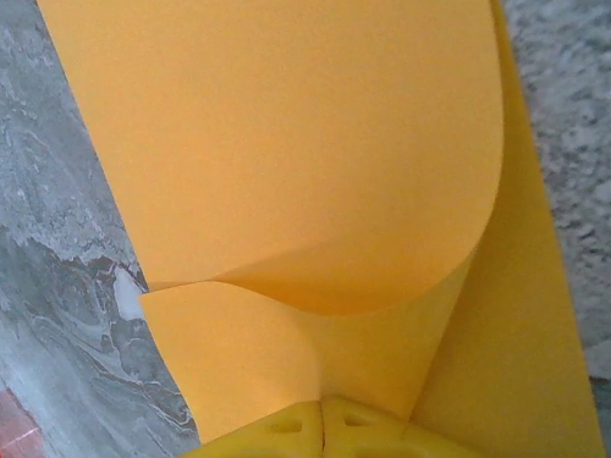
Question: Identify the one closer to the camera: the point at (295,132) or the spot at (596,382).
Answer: spot at (596,382)

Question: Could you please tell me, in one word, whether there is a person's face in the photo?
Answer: No

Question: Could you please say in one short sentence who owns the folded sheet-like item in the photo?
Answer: I can't tell from the photo who owns it.

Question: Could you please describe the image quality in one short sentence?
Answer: The image is somewhat grainy and soft, though the main shapes are clear.

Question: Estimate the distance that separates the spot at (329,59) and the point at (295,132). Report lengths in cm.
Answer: 1.3

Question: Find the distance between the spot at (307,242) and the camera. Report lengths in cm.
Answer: 8.3

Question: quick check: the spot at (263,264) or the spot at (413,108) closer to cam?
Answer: spot at (413,108)

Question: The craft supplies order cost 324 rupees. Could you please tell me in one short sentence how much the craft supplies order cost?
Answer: The craft supplies order cost 324 rupees.

